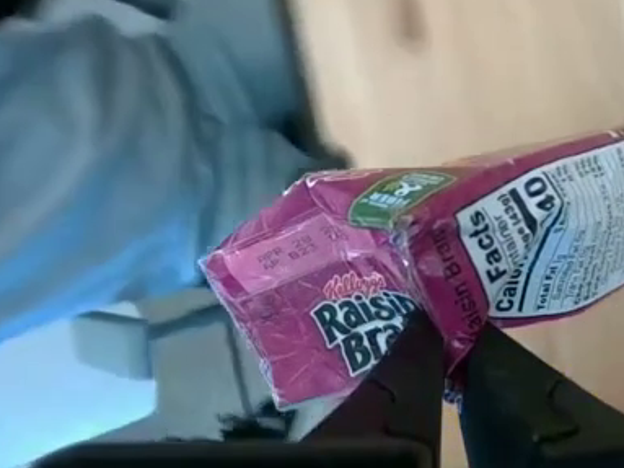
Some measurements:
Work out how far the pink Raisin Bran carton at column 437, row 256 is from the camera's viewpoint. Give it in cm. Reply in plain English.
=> Estimated at 8.9 centimeters.
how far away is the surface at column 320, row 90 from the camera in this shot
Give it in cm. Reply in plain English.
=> Depth: 34.0 centimeters.
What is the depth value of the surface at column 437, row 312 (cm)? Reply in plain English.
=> It's about 9.0 centimeters away.
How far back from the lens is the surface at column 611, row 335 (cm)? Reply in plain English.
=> About 21.1 centimeters from the camera.
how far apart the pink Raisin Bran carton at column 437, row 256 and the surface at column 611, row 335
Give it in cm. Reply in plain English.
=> Just about 16.8 centimeters.
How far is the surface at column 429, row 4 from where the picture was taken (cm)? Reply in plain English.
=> About 26.4 centimeters.
